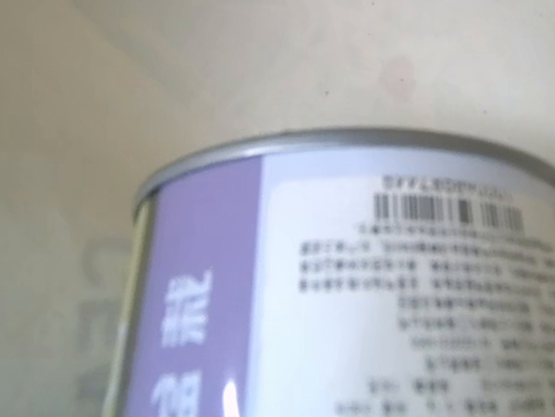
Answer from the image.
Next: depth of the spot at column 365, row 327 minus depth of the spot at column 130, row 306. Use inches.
-0.9 inches
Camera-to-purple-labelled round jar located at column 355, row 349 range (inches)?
2.5 inches
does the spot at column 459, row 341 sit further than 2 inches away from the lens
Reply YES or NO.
YES
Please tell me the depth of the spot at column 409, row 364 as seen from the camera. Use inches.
2.5 inches
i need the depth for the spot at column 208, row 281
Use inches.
2.9 inches
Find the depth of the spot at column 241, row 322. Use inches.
2.7 inches
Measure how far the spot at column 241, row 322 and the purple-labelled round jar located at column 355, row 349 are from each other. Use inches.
0.6 inches
